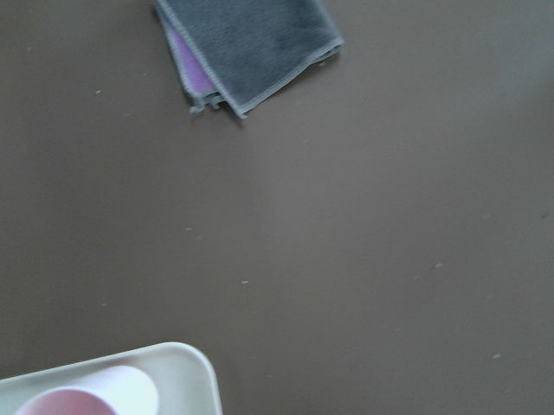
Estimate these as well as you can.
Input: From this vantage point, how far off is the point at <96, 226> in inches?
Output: 12.6
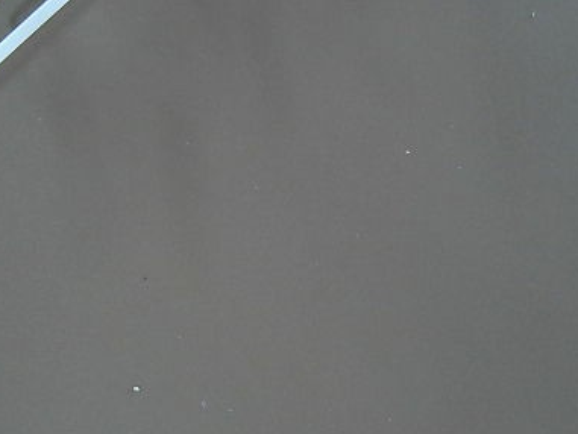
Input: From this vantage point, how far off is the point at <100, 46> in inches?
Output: 16.0
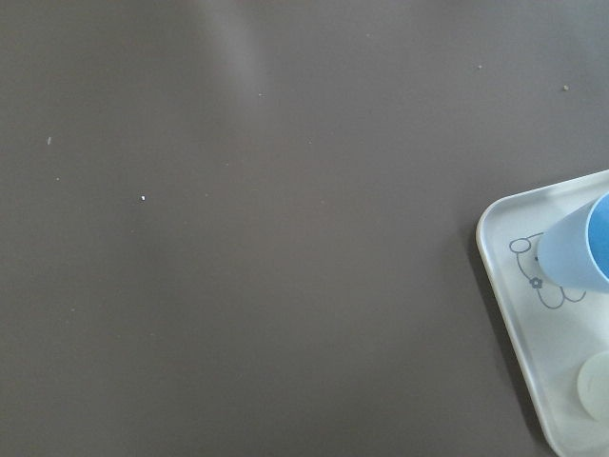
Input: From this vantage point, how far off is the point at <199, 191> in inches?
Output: 15.1
